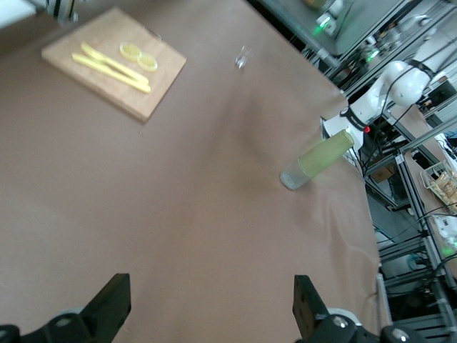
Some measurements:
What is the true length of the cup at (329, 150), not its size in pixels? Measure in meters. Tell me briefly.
Roughly 0.236 m.
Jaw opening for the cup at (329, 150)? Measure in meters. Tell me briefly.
Around 0.065 m, I'd say.
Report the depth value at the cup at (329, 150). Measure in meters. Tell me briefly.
That's 0.732 m.
